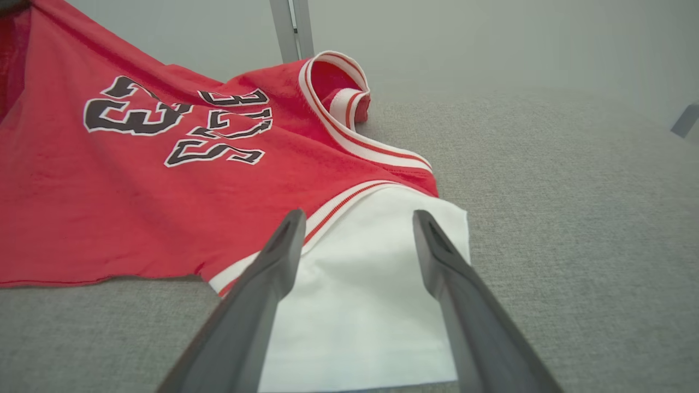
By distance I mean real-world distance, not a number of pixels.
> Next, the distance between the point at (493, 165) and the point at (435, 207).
4.6 inches
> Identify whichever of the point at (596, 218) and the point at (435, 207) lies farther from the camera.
the point at (596, 218)
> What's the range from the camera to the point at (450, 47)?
23.0 inches
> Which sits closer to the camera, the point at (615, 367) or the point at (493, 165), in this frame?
the point at (615, 367)
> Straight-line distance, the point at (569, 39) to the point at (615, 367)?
27.6 inches
